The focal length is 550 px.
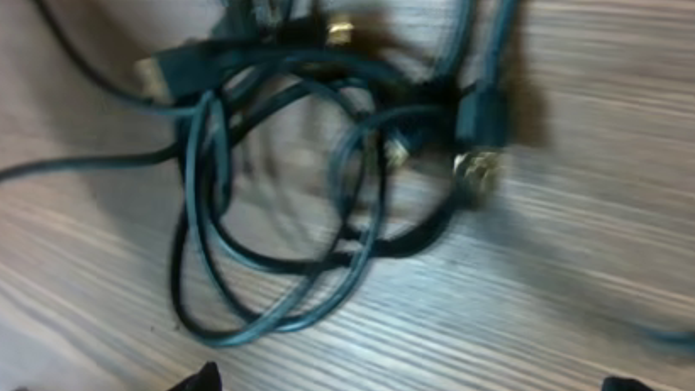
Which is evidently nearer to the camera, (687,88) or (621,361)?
(687,88)

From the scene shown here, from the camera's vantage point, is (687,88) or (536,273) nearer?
(687,88)

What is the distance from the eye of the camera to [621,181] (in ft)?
0.517

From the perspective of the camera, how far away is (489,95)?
0.549ft

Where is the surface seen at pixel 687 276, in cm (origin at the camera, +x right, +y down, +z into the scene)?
(10.3, 2.5, 15.5)

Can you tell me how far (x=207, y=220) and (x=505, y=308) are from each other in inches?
5.30

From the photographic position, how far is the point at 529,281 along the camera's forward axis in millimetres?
188

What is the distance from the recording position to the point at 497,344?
0.675ft

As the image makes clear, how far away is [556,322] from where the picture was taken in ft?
0.613

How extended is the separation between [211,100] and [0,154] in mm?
257

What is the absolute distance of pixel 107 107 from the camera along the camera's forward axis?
30.2 cm

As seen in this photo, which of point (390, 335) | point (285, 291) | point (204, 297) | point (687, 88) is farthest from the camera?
point (204, 297)

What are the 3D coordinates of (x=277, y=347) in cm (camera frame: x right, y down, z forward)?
(-3.5, 7.9, 28.9)

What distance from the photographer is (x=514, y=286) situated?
0.193m

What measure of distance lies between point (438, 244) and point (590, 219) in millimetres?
59

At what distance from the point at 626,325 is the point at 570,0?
106 mm

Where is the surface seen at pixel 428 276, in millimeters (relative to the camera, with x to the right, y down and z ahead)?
(32, 32, 215)

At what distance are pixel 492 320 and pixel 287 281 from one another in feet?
0.340

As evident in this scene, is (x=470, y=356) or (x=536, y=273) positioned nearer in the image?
(x=536, y=273)

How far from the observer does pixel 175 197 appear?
0.295 m

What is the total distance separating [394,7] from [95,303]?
1.015 ft

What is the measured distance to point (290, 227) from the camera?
252 millimetres

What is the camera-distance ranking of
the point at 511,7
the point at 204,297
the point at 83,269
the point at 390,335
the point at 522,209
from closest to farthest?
the point at 511,7 → the point at 522,209 → the point at 390,335 → the point at 204,297 → the point at 83,269
